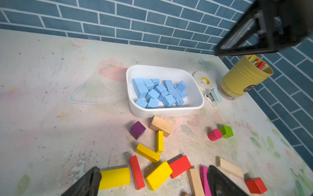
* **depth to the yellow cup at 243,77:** 16 inches
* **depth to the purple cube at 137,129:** 11 inches
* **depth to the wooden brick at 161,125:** 12 inches
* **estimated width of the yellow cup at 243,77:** 4 inches
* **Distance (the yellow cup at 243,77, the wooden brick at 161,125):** 15 inches
